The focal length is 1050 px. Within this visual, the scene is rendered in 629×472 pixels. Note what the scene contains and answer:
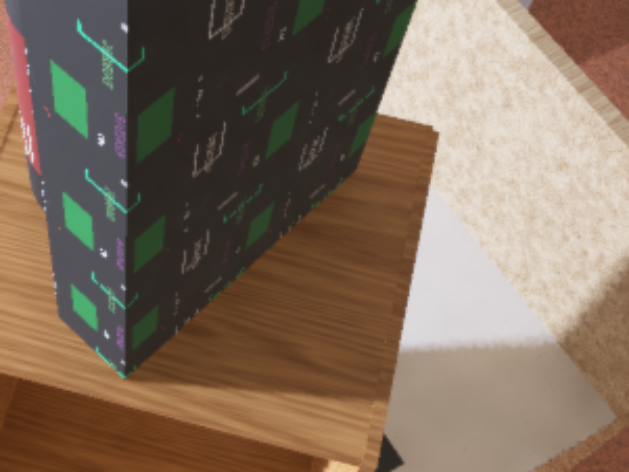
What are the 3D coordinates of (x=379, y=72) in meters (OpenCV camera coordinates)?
(0.032, -0.084, 0.564)

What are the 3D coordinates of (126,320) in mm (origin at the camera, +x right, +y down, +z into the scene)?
(-91, 41, 504)

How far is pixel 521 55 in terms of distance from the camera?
43.83 inches

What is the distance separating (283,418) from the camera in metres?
0.57

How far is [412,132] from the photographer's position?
2.242 ft

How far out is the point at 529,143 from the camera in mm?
1161

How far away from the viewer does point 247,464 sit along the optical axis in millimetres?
841

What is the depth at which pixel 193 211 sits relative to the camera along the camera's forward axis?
1.571ft

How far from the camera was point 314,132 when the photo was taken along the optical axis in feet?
1.79

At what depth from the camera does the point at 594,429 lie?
4.017 ft

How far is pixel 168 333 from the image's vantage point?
22.63 inches
